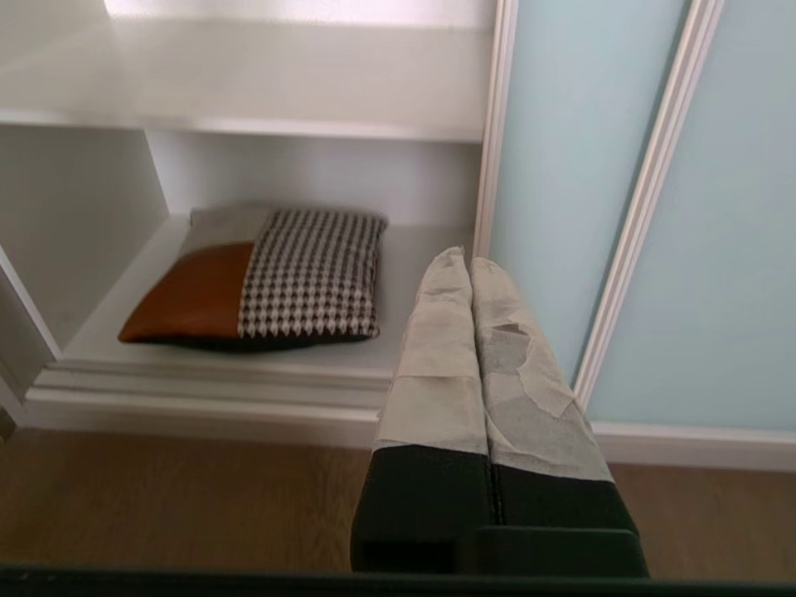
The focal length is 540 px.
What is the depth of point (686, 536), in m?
0.85
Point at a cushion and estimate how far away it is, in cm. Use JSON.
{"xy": [268, 284], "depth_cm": 94.7}
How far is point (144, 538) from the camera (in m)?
0.81
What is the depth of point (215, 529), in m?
0.82
